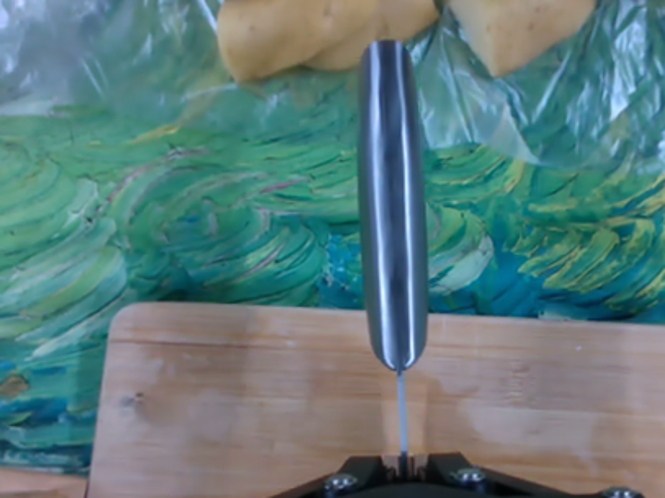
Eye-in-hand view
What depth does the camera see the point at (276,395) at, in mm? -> About 316 mm.
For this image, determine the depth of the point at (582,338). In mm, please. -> About 317 mm.
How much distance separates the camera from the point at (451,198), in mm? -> About 354 mm.
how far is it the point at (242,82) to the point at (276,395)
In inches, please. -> About 6.0 in.
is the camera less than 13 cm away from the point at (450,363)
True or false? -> False.
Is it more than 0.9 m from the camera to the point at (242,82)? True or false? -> False.
